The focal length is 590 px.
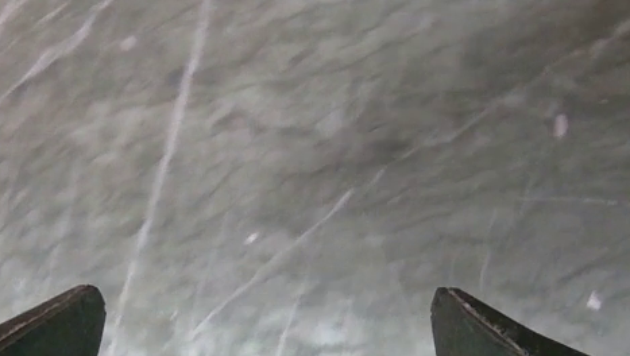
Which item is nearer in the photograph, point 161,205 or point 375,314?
point 375,314

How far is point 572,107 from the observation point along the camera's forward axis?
0.749ft

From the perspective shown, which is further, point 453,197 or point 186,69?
point 186,69

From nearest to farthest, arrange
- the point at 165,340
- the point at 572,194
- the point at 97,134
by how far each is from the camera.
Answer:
the point at 572,194, the point at 165,340, the point at 97,134

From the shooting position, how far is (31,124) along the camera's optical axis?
27.5 centimetres

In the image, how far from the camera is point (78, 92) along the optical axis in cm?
27.2

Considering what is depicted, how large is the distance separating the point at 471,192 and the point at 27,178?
0.201 meters

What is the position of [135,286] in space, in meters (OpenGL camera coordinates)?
(-0.080, -0.048, -0.253)

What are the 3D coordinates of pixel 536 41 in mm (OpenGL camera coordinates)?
(85, 52, -235)

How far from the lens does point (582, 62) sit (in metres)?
0.230

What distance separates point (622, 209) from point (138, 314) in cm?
20.0

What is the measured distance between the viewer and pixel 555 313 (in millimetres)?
219

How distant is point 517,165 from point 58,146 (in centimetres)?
20.2

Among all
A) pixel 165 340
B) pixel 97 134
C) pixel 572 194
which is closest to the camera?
pixel 572 194

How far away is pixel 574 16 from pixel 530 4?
1.7 centimetres

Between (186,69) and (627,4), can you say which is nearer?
(627,4)

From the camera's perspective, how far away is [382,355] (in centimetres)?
22.8

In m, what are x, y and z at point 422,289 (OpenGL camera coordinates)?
(0.042, -0.044, -0.229)

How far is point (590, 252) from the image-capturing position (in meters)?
0.220

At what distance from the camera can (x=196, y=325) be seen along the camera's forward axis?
0.803ft

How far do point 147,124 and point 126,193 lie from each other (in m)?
0.032

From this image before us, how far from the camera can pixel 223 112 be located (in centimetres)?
25.6

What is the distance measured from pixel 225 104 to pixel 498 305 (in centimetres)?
13.9
